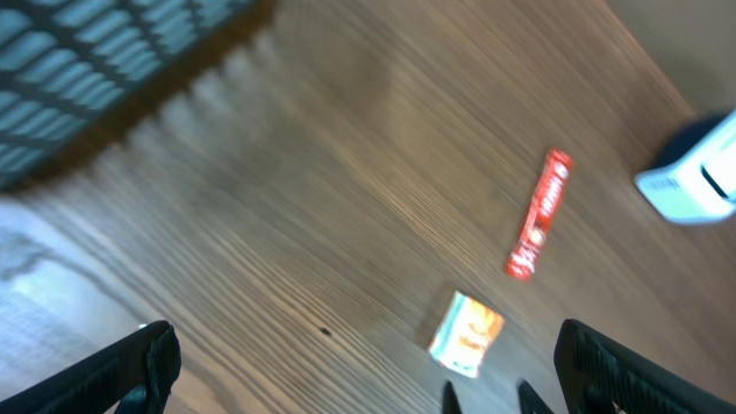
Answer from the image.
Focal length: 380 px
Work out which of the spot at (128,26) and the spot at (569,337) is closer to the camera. The spot at (569,337)
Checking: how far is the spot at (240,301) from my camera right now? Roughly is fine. ~36 centimeters
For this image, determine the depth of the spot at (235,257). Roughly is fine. ~36 centimeters
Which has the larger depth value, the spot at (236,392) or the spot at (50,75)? The spot at (236,392)
